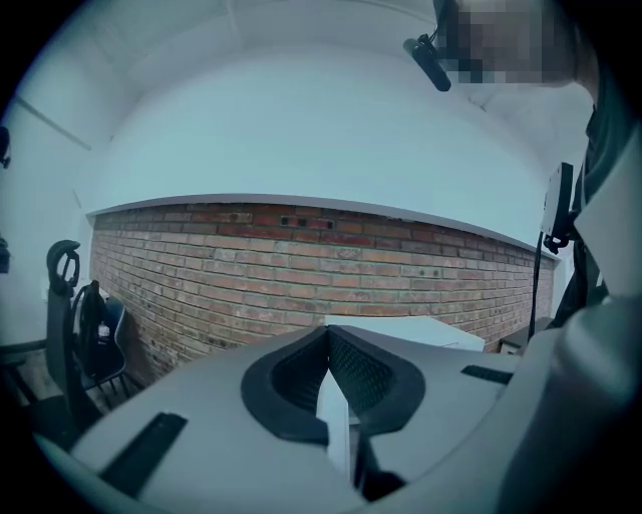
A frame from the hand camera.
**Distance of pixel (203, 330) from the lens? (in m) Number only.**
0.580

**From the camera, how far is pixel (351, 232)? (in m) Number only.**
0.649

**what depth is pixel (393, 287) at
(in m) Number only.**
0.633

**Range to pixel (427, 252)? (in m) Number only.**
0.658

